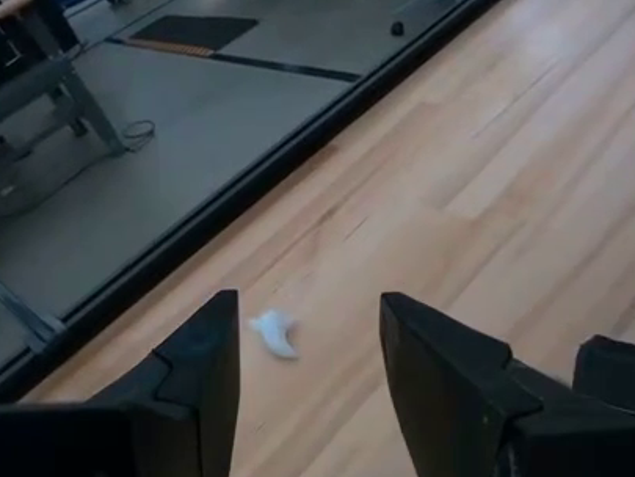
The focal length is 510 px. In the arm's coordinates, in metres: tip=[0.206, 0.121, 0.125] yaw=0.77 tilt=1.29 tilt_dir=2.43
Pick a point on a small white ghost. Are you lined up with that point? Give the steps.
Small white ghost: pixel (275, 322)
Going straight down, the gripper lands: below the picture
Gap right in the picture ≈ -0.057 m
Gap up in the picture ≈ 0.129 m
Picture right, in the arm's axes = (cos(yaw), sin(yaw)) = (cos(0.77), sin(0.77)) = (0.718, 0.696)
Picture up, in the arm's axes = (-sin(yaw), cos(yaw)) = (-0.696, 0.718)
Move = gap right · picture right + gap up · picture up = -0.057 · (0.718, 0.696) + 0.129 · (-0.696, 0.718) = (-0.131, 0.053) m
New position = tip + move = (0.206, 0.121) + (-0.131, 0.053) = (0.075, 0.174) m
Distance to move = √((-0.131)² + 0.053²) = 0.141 m
Lined up (within 0.02 m)? 0.141 ≥ 0.02, so no
